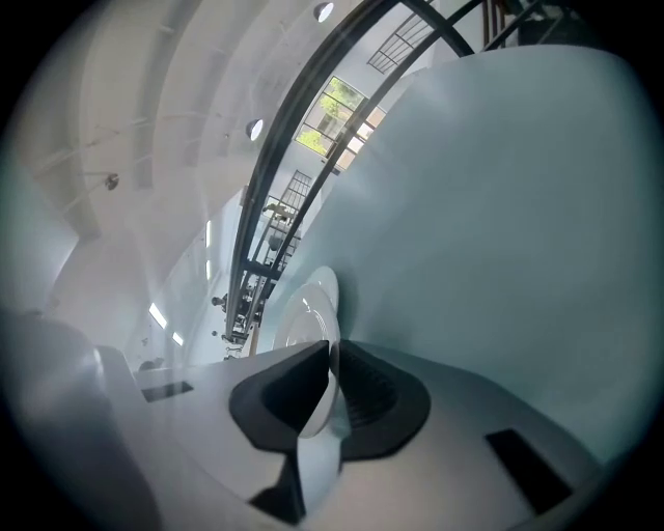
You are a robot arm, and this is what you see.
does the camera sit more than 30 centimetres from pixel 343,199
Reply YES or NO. YES
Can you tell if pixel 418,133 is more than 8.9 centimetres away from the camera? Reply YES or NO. YES
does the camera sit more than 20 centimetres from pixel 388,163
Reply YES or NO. YES
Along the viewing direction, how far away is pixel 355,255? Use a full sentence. From the lens, pixel 355,255 is about 24.1 centimetres away.
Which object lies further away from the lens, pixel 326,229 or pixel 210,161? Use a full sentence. Comparing how far pixel 326,229 and pixel 210,161 are from the camera, the farther is pixel 210,161.
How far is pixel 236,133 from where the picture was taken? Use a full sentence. Measured from the camera, pixel 236,133 is 359.6 centimetres away.
